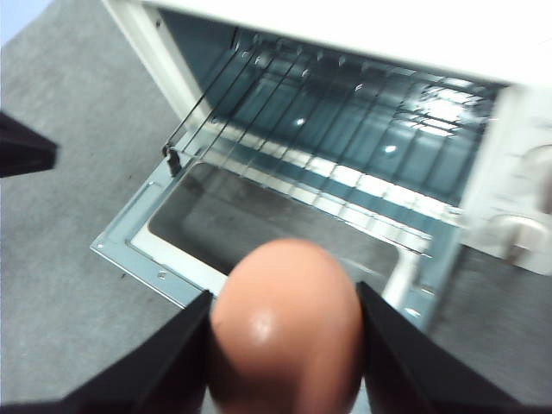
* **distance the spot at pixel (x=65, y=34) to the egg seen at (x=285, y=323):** 73cm.
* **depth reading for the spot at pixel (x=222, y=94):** 42cm.
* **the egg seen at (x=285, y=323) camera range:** 9cm.
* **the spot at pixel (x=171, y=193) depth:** 44cm.
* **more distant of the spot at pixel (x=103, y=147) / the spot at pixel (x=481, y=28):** The spot at pixel (x=103, y=147).
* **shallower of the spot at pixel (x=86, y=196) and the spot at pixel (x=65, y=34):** The spot at pixel (x=86, y=196).
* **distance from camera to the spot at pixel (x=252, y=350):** 9cm.
